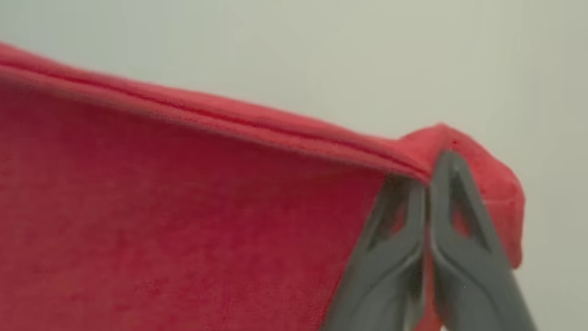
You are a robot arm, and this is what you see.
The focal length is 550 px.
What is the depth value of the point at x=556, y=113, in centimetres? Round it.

49

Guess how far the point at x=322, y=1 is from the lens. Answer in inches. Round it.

22

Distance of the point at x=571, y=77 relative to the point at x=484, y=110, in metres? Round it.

0.09

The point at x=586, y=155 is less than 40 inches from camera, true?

Yes

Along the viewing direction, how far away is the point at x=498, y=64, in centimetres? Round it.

50

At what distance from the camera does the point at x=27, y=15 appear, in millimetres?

688

